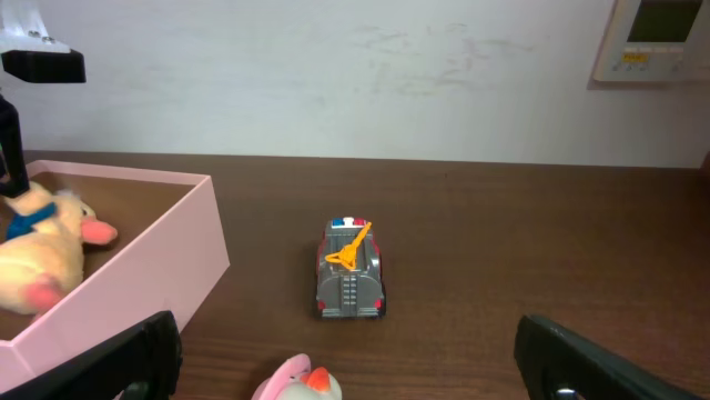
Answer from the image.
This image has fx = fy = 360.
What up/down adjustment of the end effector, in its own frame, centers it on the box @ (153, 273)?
down by 84 mm
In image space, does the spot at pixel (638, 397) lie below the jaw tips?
yes
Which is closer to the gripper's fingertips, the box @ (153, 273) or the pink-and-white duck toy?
the pink-and-white duck toy
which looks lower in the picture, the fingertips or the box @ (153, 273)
the fingertips
